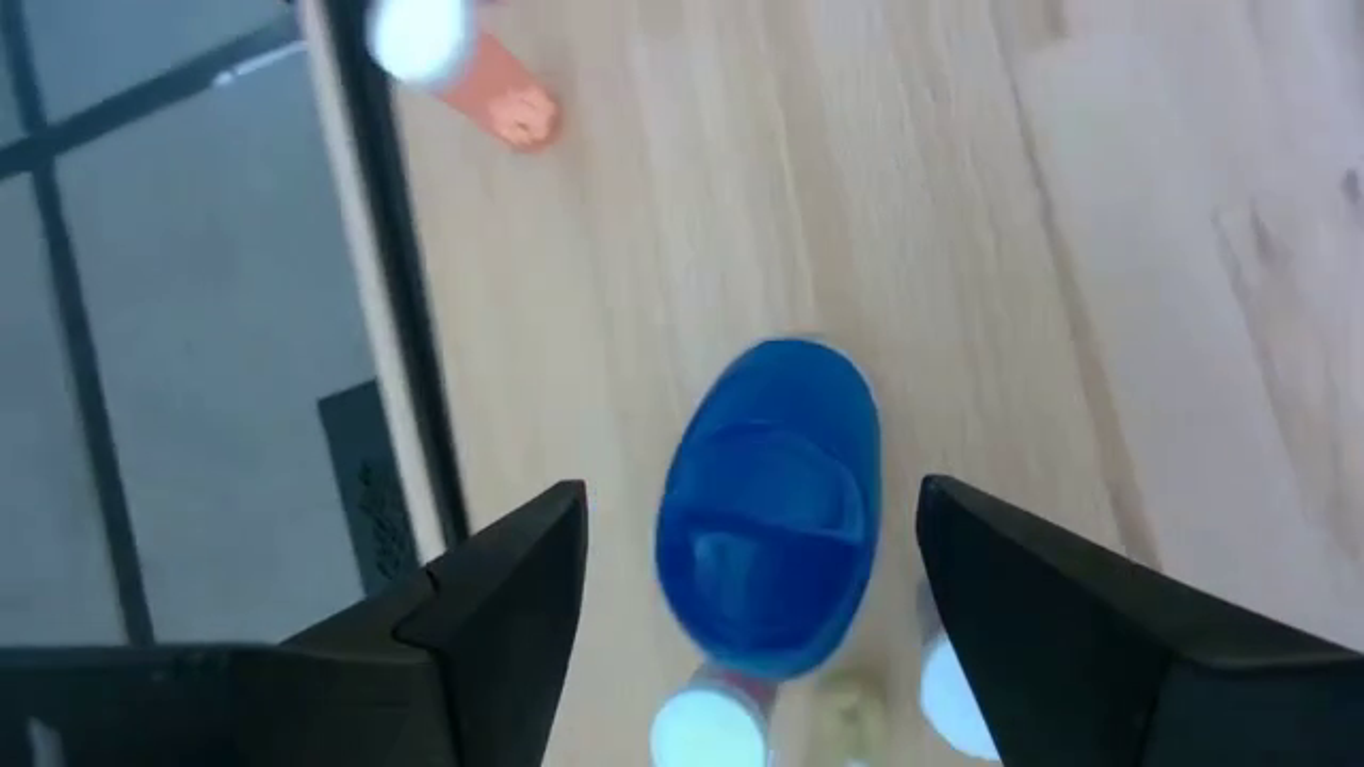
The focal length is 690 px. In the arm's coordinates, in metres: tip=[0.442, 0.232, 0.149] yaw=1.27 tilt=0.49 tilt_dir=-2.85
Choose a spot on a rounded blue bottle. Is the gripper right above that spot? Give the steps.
Rounded blue bottle: pixel (772, 512)
Spot straight below the gripper: (765, 503)
Error right in the image ~ 0.001 m
Error up in the image ~ -0.002 m
Image right, in the arm's axes = (cos(yaw), sin(yaw)) = (cos(1.27), sin(1.27)) = (0.296, 0.955)
Image up, in the arm's axes = (-sin(yaw), cos(yaw)) = (-0.955, 0.296)
Move = error right * image right + error up * image up = 0.001 * (0.296, 0.955) + (-0.002) * (-0.955, 0.296) = (0.002, 0.000) m
Goal = tip + move = (0.442, 0.232) + (0.002, 0.000) = (0.444, 0.232) m
Length of the move = sqrt(0.002**2 + 0.000**2) = 0.002 m
Lined up (within 0.02 m)? 0.002 < 0.02, so yes
